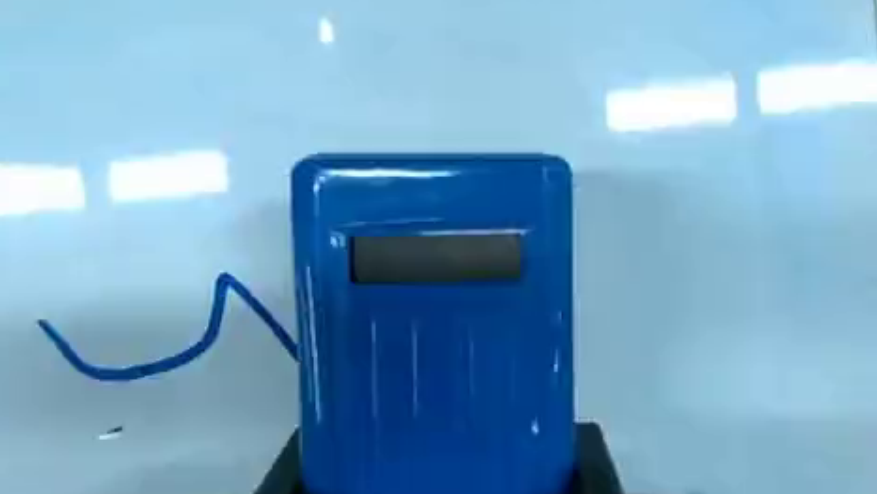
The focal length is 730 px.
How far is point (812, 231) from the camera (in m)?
0.189
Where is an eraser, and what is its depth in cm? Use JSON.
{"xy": [432, 361], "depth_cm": 12.4}
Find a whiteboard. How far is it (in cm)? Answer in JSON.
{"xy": [716, 305], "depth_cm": 19.0}
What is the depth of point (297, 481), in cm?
12.5
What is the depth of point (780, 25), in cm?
19.1
